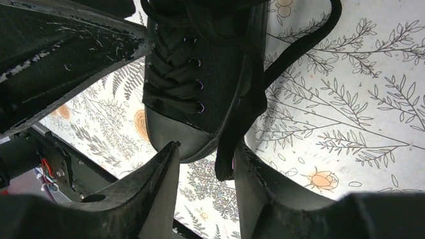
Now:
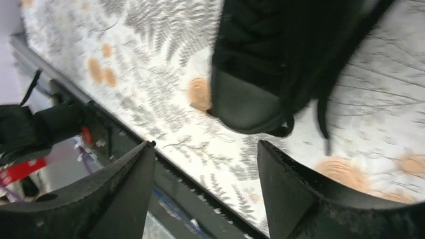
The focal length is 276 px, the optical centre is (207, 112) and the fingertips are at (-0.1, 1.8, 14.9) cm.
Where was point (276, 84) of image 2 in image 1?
[198, 121]
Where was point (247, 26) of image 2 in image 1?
[164, 74]
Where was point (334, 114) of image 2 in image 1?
[257, 139]
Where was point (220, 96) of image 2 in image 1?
[154, 131]
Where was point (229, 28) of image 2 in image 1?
[151, 74]
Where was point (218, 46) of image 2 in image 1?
[145, 89]
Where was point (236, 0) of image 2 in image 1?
[152, 51]
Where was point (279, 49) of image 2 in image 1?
[194, 92]
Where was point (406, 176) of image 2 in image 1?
[317, 189]
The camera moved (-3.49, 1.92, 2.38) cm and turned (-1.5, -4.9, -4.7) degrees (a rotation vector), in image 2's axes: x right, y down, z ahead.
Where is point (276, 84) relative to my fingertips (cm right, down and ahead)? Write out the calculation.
Match in image 1: (198, 121)
Lens distortion: small
Corrected for the turn = (198, 121) rotated by (1.5, 4.9, 4.7) degrees = (221, 114)
Parallax in x = 221 - 276 = -55 px
Pixels from centre = 221 - 207 = 14 px
Depth = (focal length * move right - pixels from centre * move ahead) / parallax = (276 * (-3.49) - 14 * 2.38) / (-55) = (-963.24 - 33.32) / (-55) = -996.56 / (-55) = 18.1 cm
Right of the camera = (x - centre x) * depth / focal length = (276 - 207) * 18.1 / 276 = 4.5 cm
Down from the camera = (y - centre y) * depth / focal length = (84 - 112) * 18.1 / 276 = -1.8 cm
From the fingertips = (right, down, depth) - fingertips = (4.5, -1.8, 18.1) - (-0.1, 1.8, 14.9) = (4.6, -3.6, 3.2) cm
Would closing now pinch that exact spot? no
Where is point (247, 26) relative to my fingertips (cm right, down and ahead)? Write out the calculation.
Match in image 1: (164, 74)
Lens distortion: small
Corrected for the turn = (164, 74) rotated by (1.5, 4.9, 4.7) degrees = (191, 65)
Parallax in x = 191 - 247 = -56 px
Pixels from centre = 191 - 207 = -16 px
Depth = (focal length * move right - pixels from centre * move ahead) / parallax = (276 * (-3.49) - (-16) * 2.38) / (-56) = (-963.24 - (-38.08)) / (-56) = -925.16 / (-56) = 16.5 cm
Right of the camera = (x - centre x) * depth / focal length = (247 - 207) * 16.5 / 276 = 2.4 cm
Down from the camera = (y - centre y) * depth / focal length = (26 - 112) * 16.5 / 276 = -5.1 cm
From the fingertips = (right, down, depth) - fingertips = (2.4, -5.1, 16.5) - (-0.1, 1.8, 14.9) = (2.5, -6.9, 1.6) cm
Would closing now pinch that exact spot? no
